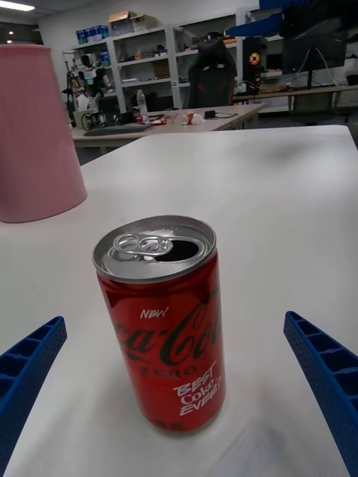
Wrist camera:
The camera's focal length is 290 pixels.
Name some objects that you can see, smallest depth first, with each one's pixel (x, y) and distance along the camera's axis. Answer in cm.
red soda can: [158, 278], 10.4 cm
pink cylindrical container: [41, 177], 42.2 cm
black keyboard: [133, 128], 171.8 cm
clear plastic bottle: [140, 96], 231.5 cm
black office chair: [212, 76], 292.0 cm
black computer monitor: [309, 54], 301.0 cm
black computer tower: [254, 49], 319.1 cm
black office chair: [307, 109], 350.1 cm
white metal shelf: [209, 19], 561.0 cm
white metal shelf: [194, 51], 595.7 cm
white metal shelf: [159, 28], 597.7 cm
cardboard box: [126, 21], 610.5 cm
white metal shelf: [151, 59], 625.6 cm
white metal shelf: [162, 80], 641.4 cm
white metal shelf: [92, 44], 652.3 cm

